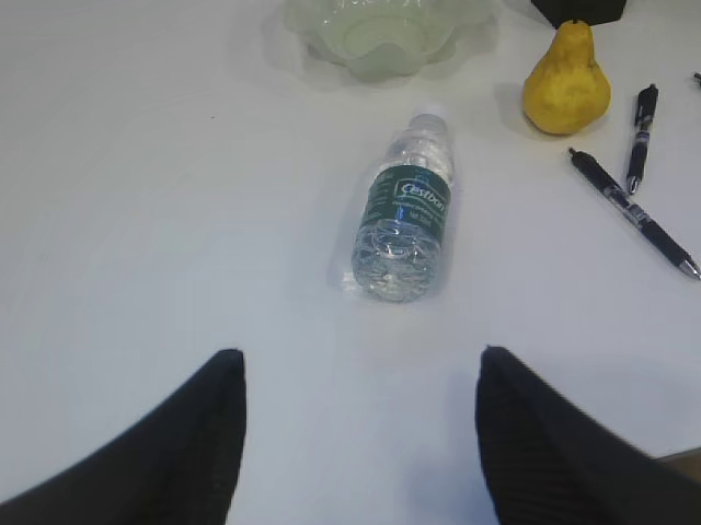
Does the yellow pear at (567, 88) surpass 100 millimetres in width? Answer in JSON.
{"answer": false}
